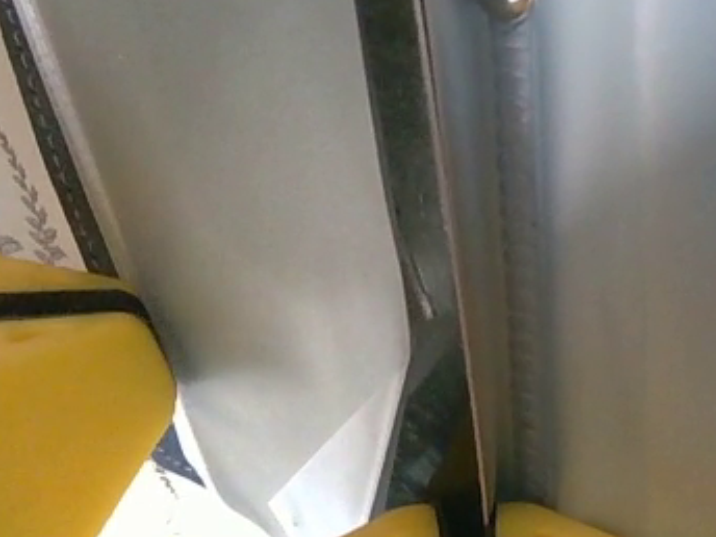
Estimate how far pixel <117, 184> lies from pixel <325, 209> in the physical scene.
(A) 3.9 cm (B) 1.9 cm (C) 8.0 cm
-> A
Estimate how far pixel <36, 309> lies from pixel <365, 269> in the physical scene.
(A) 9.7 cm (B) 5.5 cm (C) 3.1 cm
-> B
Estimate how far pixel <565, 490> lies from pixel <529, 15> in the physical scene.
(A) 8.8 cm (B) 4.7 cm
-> B
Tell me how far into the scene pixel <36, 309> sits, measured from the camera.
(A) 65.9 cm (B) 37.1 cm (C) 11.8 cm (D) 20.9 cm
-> C
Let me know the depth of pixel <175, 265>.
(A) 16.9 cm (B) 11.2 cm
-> B
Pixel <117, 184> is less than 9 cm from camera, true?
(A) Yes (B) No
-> B
